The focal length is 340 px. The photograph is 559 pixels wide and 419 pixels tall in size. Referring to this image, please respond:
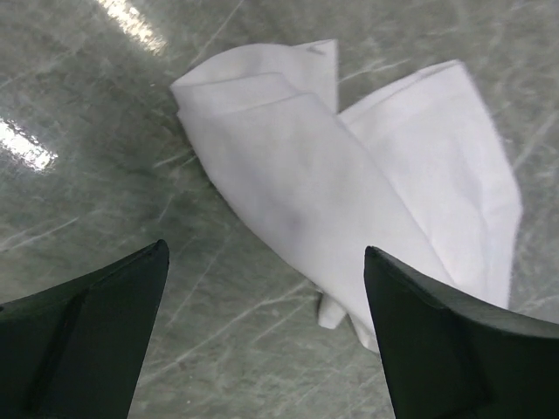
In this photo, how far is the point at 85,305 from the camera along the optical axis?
0.087 metres

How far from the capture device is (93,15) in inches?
6.12

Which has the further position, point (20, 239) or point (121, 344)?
point (20, 239)

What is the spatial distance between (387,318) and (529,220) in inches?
14.44

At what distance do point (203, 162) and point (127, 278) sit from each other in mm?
102

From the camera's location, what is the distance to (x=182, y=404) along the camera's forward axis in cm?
26.8

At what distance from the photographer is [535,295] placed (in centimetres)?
46.5

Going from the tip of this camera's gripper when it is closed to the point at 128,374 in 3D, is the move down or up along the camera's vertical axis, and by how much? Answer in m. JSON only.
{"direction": "down", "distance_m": 0.037}

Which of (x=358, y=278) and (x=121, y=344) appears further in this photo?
(x=358, y=278)

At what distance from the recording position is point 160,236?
8.22 inches

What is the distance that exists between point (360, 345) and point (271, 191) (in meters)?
0.211

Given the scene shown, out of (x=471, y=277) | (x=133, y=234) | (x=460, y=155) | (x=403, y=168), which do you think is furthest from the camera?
(x=471, y=277)

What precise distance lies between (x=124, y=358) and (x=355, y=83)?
0.204 meters

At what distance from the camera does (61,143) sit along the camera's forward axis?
0.555 ft

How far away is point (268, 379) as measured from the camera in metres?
0.299

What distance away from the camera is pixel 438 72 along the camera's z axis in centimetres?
25.1

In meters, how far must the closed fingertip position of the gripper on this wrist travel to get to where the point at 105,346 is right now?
0.071

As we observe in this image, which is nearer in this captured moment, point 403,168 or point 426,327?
point 426,327

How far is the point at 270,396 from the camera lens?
1.012 feet

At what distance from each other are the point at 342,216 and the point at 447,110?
12.8cm

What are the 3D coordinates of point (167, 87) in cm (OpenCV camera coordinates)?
(-5.9, -6.5, 18.0)

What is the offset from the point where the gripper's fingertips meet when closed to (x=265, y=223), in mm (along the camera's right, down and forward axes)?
(-2, -10, 65)

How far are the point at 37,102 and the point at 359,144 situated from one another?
0.185 metres

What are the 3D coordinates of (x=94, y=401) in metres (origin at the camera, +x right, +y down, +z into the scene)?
(-0.050, 0.052, 0.092)

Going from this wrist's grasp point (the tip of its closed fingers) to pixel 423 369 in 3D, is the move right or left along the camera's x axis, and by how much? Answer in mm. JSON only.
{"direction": "right", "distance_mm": 44}

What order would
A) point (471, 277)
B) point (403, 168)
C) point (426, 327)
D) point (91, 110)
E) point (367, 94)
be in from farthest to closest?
point (471, 277) > point (403, 168) > point (367, 94) > point (91, 110) > point (426, 327)

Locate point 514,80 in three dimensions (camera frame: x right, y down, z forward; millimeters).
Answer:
(203, -112, 289)
